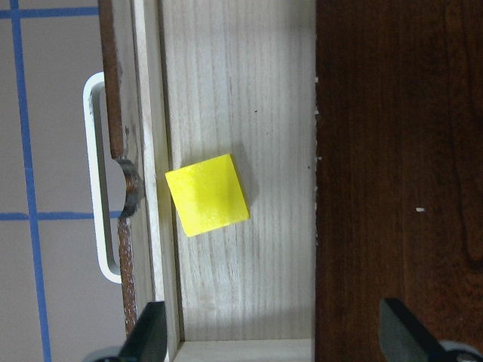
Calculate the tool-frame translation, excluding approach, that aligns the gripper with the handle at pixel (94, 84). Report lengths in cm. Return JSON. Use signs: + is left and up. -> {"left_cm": 12.4, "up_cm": 11.8}
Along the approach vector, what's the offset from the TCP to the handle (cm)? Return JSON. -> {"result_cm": 11.4}
